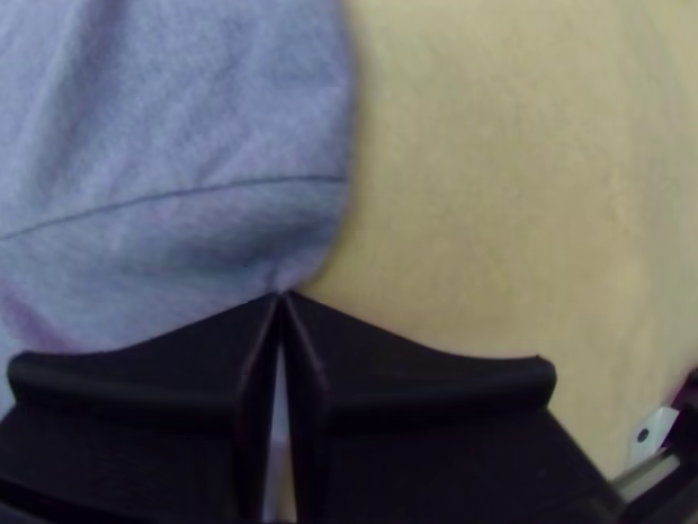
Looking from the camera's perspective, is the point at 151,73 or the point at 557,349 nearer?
the point at 151,73

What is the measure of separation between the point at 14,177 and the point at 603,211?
0.751 ft

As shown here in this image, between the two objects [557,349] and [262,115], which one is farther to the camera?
[557,349]

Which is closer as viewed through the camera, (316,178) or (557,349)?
(316,178)

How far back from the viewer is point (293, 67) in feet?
0.36

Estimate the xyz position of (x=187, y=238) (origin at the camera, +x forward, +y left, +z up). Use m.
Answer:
(0.106, 0.047, 0.006)

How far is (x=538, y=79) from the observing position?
0.13 metres

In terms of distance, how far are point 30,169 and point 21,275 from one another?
1.52 inches

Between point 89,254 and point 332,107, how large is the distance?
90 mm

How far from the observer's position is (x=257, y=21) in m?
0.11

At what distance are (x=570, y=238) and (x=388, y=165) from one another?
0.253 ft

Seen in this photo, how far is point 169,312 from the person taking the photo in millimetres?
108

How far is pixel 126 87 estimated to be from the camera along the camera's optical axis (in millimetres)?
104

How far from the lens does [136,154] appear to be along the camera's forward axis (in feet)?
0.34

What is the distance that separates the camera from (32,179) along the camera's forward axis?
0.10 metres

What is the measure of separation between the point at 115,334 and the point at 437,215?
11.0cm

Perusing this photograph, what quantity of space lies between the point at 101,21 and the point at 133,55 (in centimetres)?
2.4

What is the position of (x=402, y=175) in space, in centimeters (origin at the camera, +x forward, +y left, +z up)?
(12.0, -1.7, 2.7)

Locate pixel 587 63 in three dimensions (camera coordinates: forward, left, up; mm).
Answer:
(130, -109, 79)

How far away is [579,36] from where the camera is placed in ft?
0.42

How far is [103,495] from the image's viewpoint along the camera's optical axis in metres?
0.03
